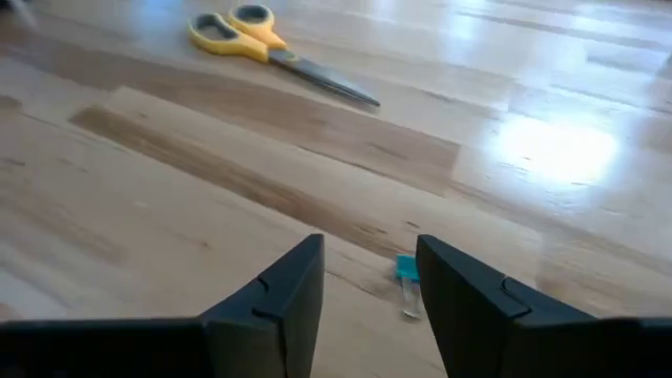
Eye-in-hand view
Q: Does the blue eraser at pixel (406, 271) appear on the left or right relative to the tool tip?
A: To center on the blue eraser at pixel (406, 271), the arm must translate right.
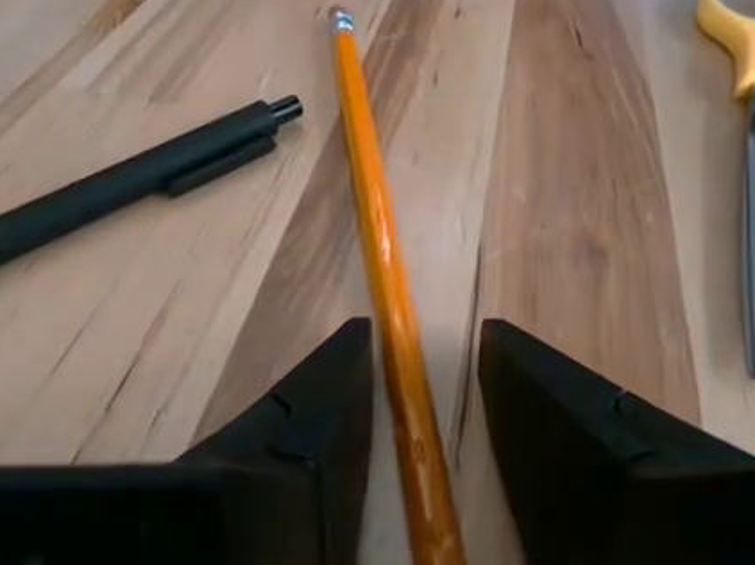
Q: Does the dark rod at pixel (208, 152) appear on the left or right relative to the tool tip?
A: To center on the dark rod at pixel (208, 152), the arm must translate left.
